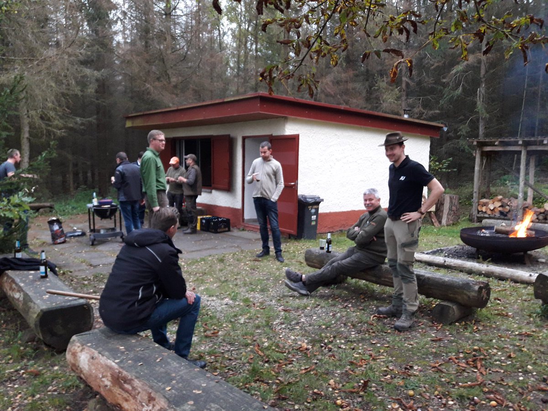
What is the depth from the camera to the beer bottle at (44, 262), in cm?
450.0
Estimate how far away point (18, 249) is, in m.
5.10
